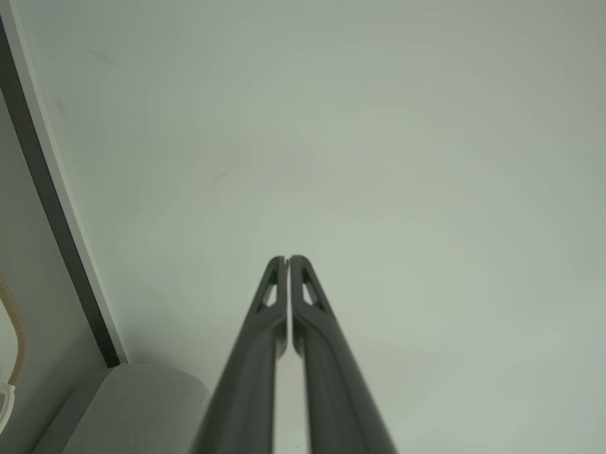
Out of point (514, 188) and point (202, 83), closest to the camera is point (202, 83).
Out of point (487, 86) and point (498, 326), closest to the camera is point (487, 86).
Out of point (495, 339) and point (86, 73), closest to the camera is point (86, 73).
The distance between the lens and point (497, 417) is 95cm.
The actual distance between point (202, 83) and point (495, 339) is close to 90cm.
